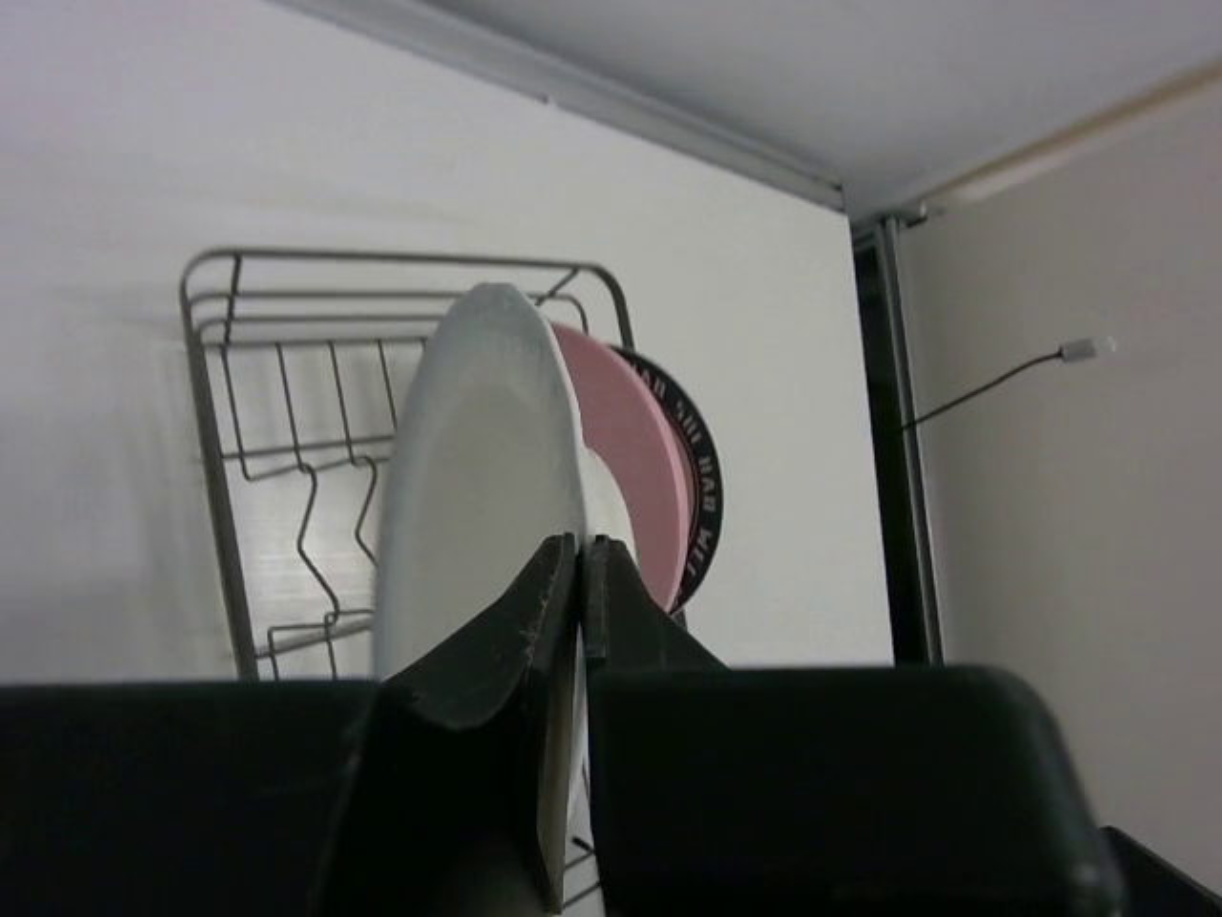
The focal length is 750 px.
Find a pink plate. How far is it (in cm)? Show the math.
Pixel: (625, 428)
Opposite edges: (586, 335), (683, 565)
Apparent size = √((683 - 586)² + (565 - 335)²) = 250 px
True size ≈ 12.8 cm
Distance from the camera = focal length · true size / apparent size = 750 · 12.8 / 250 = 38.4 cm
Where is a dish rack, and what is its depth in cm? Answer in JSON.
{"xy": [308, 342], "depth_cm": 45.4}
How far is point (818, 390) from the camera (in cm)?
77.5
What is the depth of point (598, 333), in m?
0.601
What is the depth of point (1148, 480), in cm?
80.7
